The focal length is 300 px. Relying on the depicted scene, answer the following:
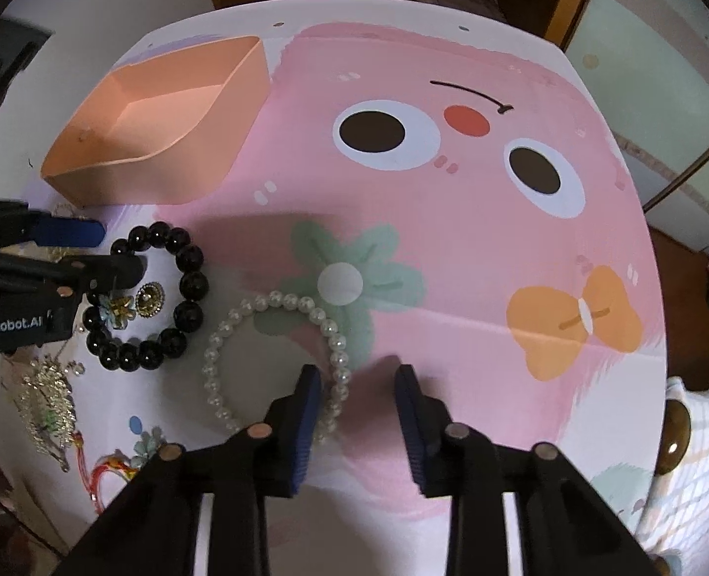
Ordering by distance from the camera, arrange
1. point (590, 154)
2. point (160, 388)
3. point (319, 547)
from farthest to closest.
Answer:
1. point (590, 154)
2. point (160, 388)
3. point (319, 547)

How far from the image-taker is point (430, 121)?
0.177 meters

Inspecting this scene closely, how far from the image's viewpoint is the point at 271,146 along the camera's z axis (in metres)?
0.170

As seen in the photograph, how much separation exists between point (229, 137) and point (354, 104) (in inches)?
3.47

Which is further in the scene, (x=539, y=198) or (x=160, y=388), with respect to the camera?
(x=539, y=198)

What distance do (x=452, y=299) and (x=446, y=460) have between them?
0.084m

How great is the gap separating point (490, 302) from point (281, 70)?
0.235m

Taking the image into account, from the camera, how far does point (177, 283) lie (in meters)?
0.143

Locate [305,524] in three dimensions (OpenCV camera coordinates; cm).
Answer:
(-2.3, 10.8, 10.6)

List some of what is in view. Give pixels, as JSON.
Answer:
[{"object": "silver ornament", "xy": [49, 408]}]

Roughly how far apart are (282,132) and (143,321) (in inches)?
5.64

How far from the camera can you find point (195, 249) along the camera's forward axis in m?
0.138

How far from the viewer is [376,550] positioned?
4.00 inches

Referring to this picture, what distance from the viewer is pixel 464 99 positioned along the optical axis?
18.7cm

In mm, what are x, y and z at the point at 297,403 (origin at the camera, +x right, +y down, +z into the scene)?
(-18, 36, 88)

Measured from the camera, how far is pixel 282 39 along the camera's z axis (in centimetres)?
22.1

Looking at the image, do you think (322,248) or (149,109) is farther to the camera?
(149,109)

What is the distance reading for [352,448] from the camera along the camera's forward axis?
0.119m
